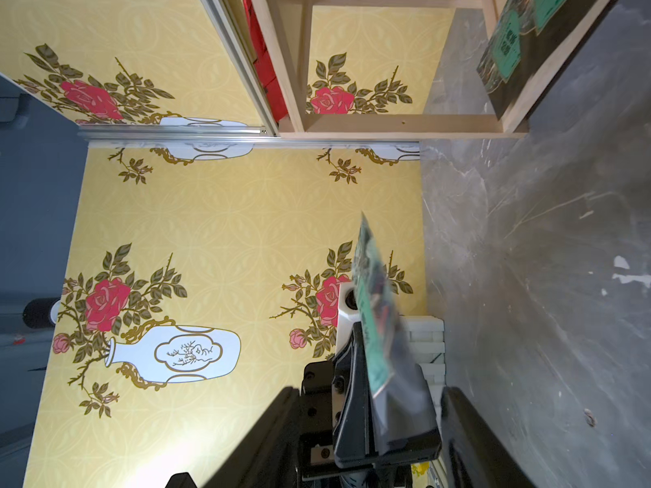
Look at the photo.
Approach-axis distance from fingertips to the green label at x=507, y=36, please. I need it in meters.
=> Approximately 0.22 meters
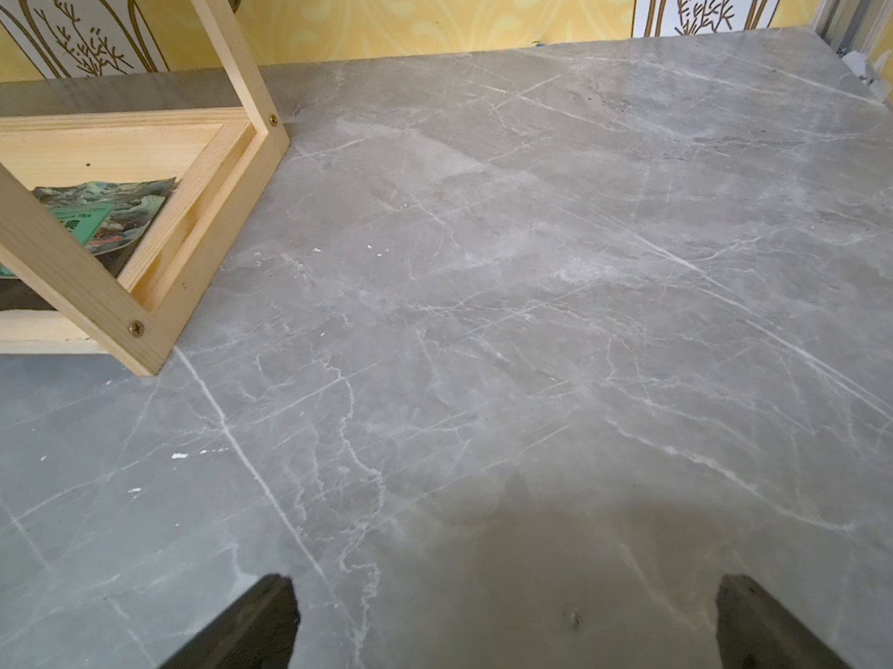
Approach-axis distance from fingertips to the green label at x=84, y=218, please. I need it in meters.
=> Approximately 0.17 meters
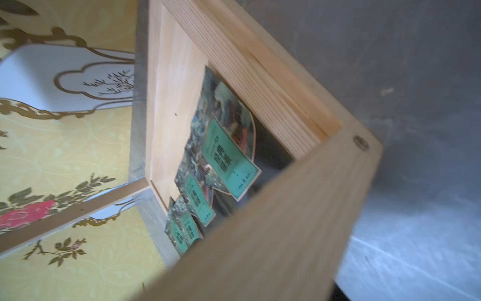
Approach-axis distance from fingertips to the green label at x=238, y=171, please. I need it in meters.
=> Approximately 0.05 meters
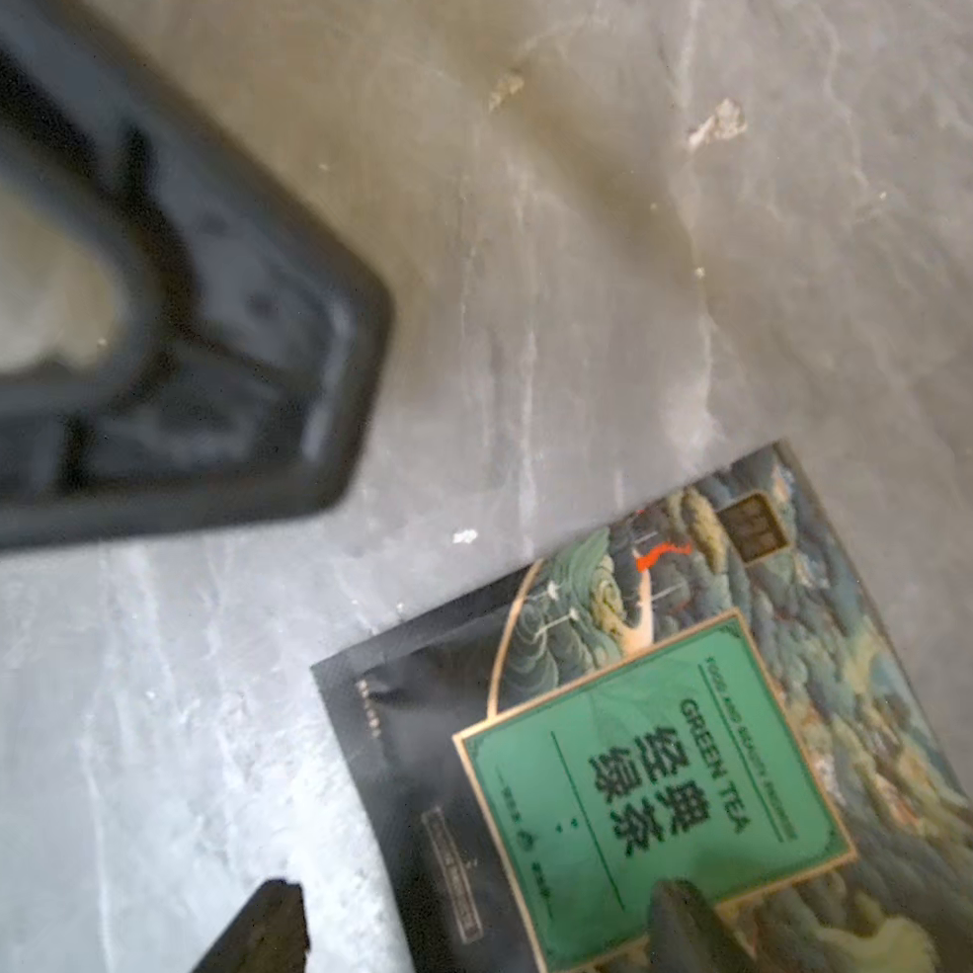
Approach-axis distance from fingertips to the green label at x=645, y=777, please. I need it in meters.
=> Approximately 0.02 meters
